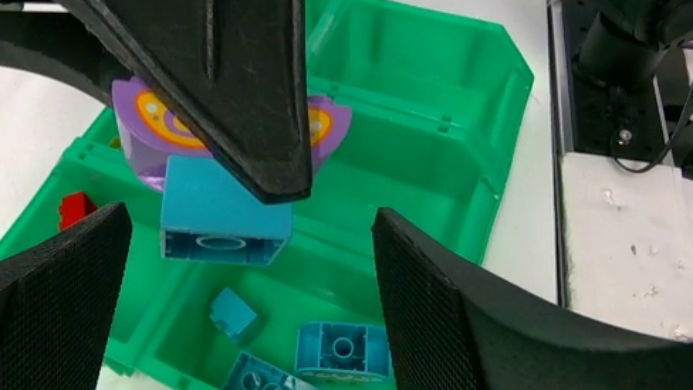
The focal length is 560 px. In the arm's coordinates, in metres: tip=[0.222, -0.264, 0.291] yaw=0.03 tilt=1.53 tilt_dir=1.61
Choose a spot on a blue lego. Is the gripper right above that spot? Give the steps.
Blue lego: at (213, 220)
Spot straight below the gripper: (248, 218)
Offset right in the picture ≈ -0.006 m
Offset up in the picture ≈ -0.010 m
Picture right, in the arm's axes = (cos(yaw), sin(yaw)) = (cos(0.03), sin(0.03)) = (1.000, 0.030)
Picture up, in the arm's axes = (-sin(yaw), cos(yaw)) = (-0.030, 1.000)
Move = offset right * picture right + offset up * picture up = -0.006 * (1.000, 0.030) + (-0.010) * (-0.030, 1.000) = (-0.006, -0.010) m
Goal = tip + move = (0.222, -0.264) + (-0.006, -0.010) = (0.216, -0.274) m
Length of the move = sqrt((-0.006)^2 + (-0.010)^2) = 0.012 m
Lined up (within 0.02 m)? 0.012 < 0.02, so yes
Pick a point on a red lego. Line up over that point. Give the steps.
Red lego: at (75, 206)
Spot straight below the gripper: (248, 218)
Offset right in the picture ≈ -0.182 m
Offset up in the picture ≈ 0.158 m
Picture right, in the arm's axes = (cos(yaw), sin(yaw)) = (cos(0.03), sin(0.03)) = (1.000, 0.030)
Picture up, in the arm's axes = (-sin(yaw), cos(yaw)) = (-0.030, 1.000)
Move = offset right * picture right + offset up * picture up = -0.182 * (1.000, 0.030) + 0.158 * (-0.030, 1.000) = (-0.187, 0.153) m
Goal = tip + move = (0.222, -0.264) + (-0.187, 0.153) = (0.035, -0.111) m
Length of the move = sqrt((-0.187)^2 + 0.153^2) = 0.242 m
Lined up before moving (within 0.02 m)? 0.242 >= 0.02, so no
